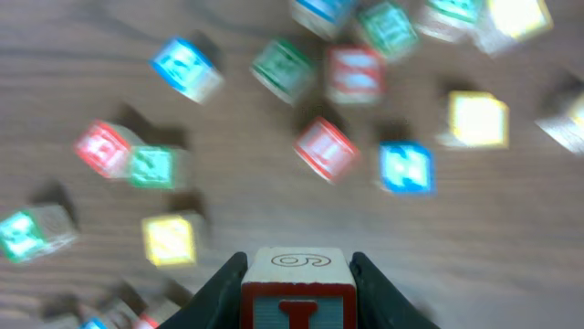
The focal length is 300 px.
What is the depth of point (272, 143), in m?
0.237
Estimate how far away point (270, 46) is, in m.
0.239
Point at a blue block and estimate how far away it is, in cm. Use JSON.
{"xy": [406, 163], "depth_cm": 20.2}
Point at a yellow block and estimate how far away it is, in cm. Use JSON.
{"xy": [169, 237], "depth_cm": 20.7}
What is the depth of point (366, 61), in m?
0.205
